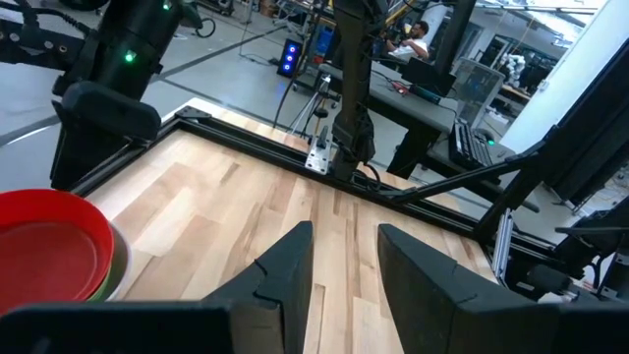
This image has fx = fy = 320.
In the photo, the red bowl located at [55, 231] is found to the left of the gripper.
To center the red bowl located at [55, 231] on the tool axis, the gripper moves 27.1 cm to the left and 9.9 cm down.
